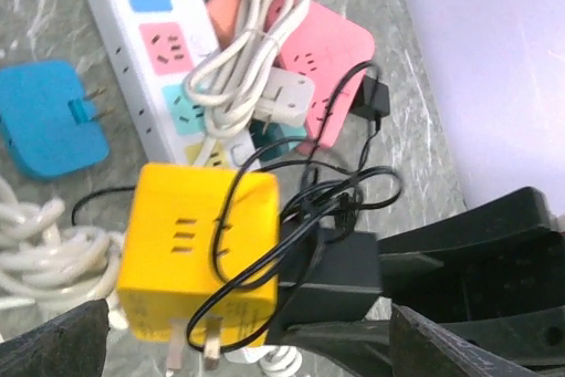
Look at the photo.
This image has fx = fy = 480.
Is the list [the yellow cube socket at (169, 281), the black plug block at (370, 106)] already sorted by image x from smallest to largest, with x growing rightward?
A. yes
B. no
A
Would pushing the black plug block at (370, 106) toward the yellow cube socket at (169, 281) send it rightward in this image?
A. yes
B. no
B
Reading the photo row by row from the bottom, which of the yellow cube socket at (169, 281) or the black plug block at (370, 106) would you reach first?
A. the yellow cube socket
B. the black plug block
A
